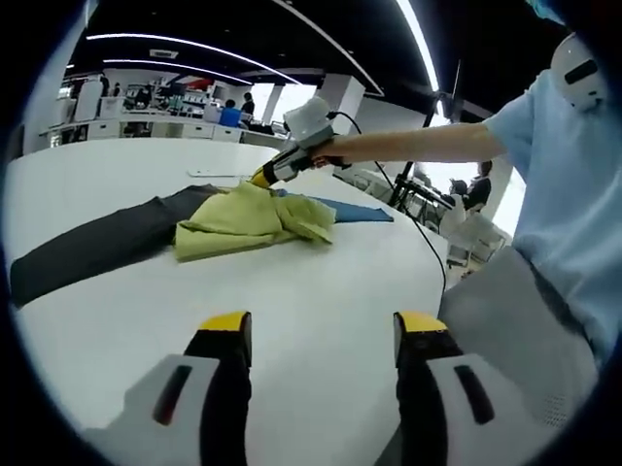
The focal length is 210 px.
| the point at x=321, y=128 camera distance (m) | 0.299 |
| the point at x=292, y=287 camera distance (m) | 0.233 |
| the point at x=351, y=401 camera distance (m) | 0.124 |
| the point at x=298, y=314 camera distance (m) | 0.201 |
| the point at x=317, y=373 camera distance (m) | 0.144 |
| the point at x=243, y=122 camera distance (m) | 2.463 |
